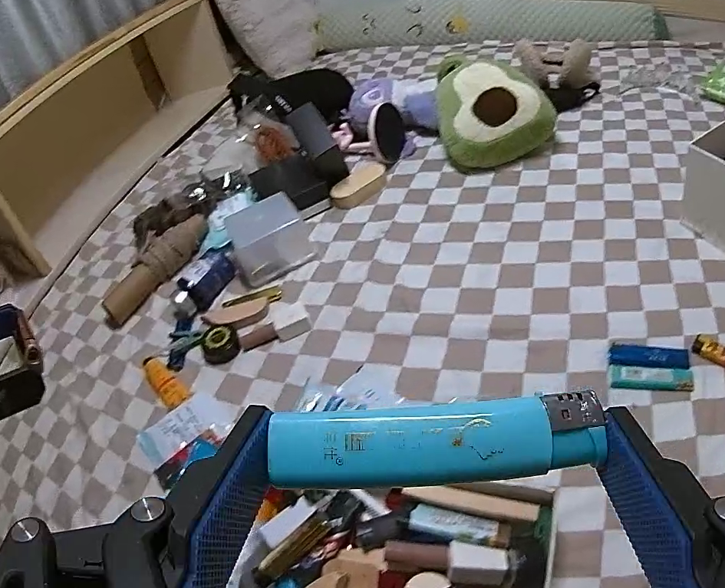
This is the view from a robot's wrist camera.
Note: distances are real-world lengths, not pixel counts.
Input: Straight-line distance, point (202, 425) to point (390, 67)? Use a full sentence.
Output: The distance from point (202, 425) to point (390, 67) is 88.6 centimeters.
Input: Quick one: depth of point (623, 54)? Use a full sentence.
Output: The distance from the camera to point (623, 54) is 82.3 centimeters.
Input: If I'm looking through this camera, how far away is point (214, 526)? Use a full sentence.
Output: The z-distance from the camera to point (214, 526) is 7.7 centimeters.
Input: Tell me if point (202, 425) is nearer to the camera than 20 centimeters.
Output: no
Input: When you look at this picture and think about how far things are from the camera, which would you say is nearer, point (390, 67) or point (563, 526)? Use a full sentence.
Output: Of point (390, 67) and point (563, 526), nearest the camera position is point (563, 526).
Input: Determine whether point (380, 4) or point (426, 447) is closer to the camera. Use a full sentence.
Output: Comparing point (380, 4) and point (426, 447), the smaller distance from the camera belongs to point (426, 447).
Input: Estimate, in the real 3D scene, the distance from point (380, 4) to point (623, 54). Tell me briefly.
Output: Straight-line distance, point (380, 4) to point (623, 54): 66.7 centimeters.
